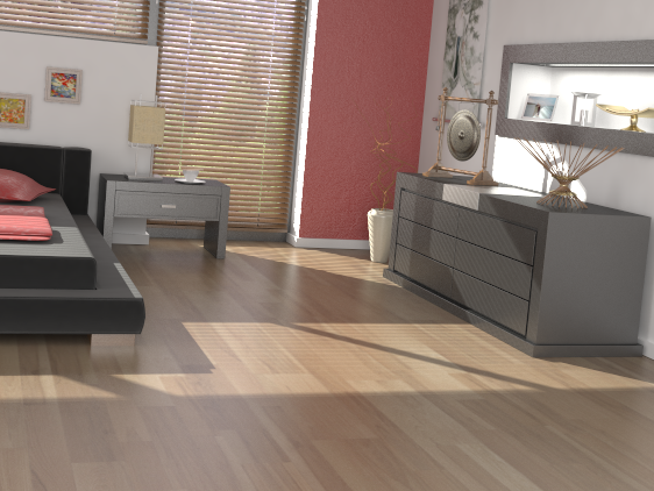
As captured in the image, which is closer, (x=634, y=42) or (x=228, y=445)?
(x=228, y=445)

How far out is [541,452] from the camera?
10.2ft

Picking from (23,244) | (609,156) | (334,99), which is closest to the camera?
(23,244)

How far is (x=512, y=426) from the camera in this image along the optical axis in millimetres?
3330

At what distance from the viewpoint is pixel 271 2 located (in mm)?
6676

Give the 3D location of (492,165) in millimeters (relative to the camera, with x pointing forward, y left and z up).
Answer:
(5894, -955, 459)

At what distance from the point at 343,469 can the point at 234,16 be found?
170 inches

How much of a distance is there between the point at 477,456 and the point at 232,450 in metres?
0.71

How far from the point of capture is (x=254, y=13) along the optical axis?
21.7 feet

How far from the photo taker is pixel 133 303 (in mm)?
3899

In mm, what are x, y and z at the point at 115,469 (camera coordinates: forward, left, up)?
(2713, 542, -574)

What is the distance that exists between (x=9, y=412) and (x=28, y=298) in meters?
0.77

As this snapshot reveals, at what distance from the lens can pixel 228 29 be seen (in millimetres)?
6550

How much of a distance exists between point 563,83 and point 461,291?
1472 millimetres

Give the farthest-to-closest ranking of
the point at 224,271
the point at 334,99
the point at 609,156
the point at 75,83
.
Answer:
the point at 334,99 → the point at 75,83 → the point at 224,271 → the point at 609,156

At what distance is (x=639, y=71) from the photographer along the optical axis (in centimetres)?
498

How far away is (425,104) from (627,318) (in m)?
2.82

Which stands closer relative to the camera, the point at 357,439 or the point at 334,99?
the point at 357,439

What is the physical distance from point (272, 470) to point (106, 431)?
531 millimetres

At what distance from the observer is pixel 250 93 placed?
6733mm

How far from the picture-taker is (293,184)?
689cm

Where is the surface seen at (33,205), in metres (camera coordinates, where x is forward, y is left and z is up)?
(5.34, 1.50, 0.21)

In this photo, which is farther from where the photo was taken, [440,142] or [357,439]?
[440,142]
